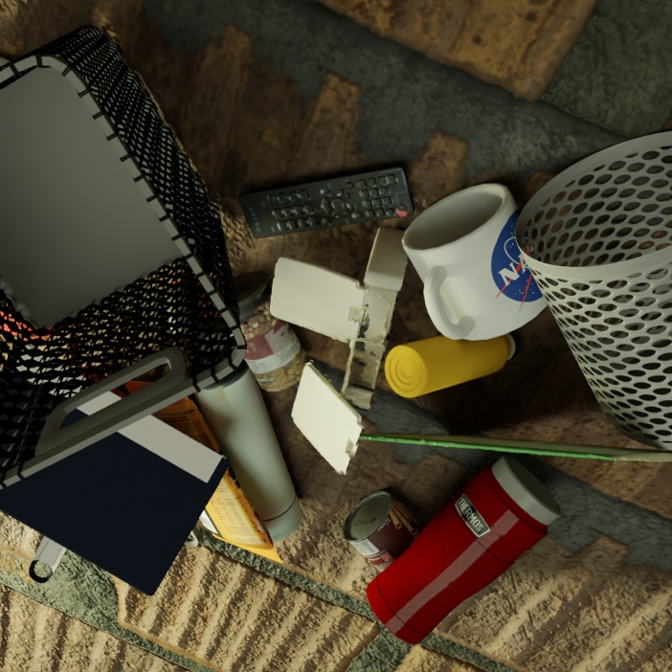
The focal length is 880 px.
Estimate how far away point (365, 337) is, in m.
0.679
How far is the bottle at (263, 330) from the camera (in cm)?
84.7
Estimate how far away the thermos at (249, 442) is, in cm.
94.8
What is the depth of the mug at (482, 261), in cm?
69.6
